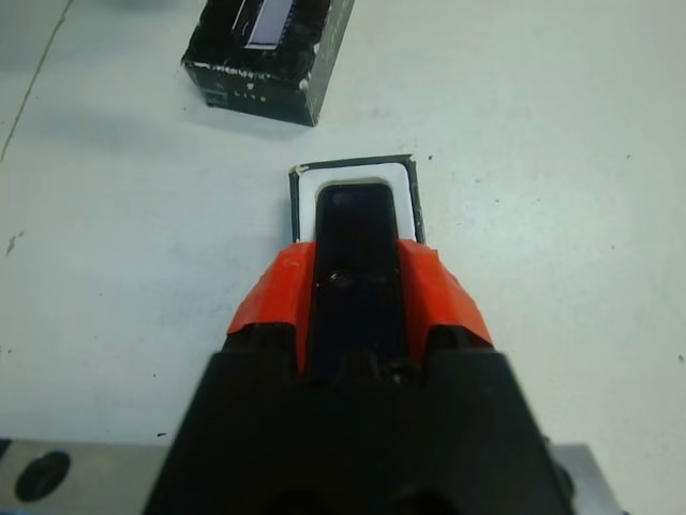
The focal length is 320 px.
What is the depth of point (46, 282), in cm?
14.4
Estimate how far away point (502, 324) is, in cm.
13.0
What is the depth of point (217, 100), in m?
0.15
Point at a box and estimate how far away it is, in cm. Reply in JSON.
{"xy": [261, 56], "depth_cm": 12.7}
